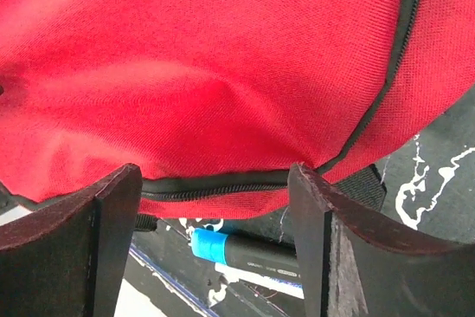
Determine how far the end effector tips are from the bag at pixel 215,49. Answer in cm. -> about 5.3cm
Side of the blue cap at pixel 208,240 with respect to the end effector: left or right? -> left
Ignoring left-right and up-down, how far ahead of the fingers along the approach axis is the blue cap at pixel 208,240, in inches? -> about 1.6in
